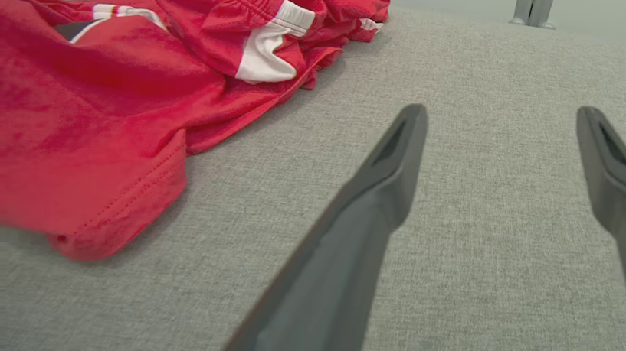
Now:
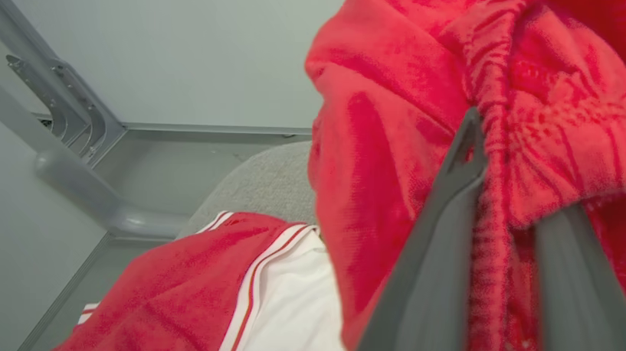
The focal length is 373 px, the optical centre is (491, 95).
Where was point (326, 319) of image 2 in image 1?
hidden
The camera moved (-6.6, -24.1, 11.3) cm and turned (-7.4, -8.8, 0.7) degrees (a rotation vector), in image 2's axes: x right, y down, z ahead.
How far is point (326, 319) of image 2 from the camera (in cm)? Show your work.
Match in image 1: hidden, so can't triangulate
Depth by eye ≈ 22.7 cm
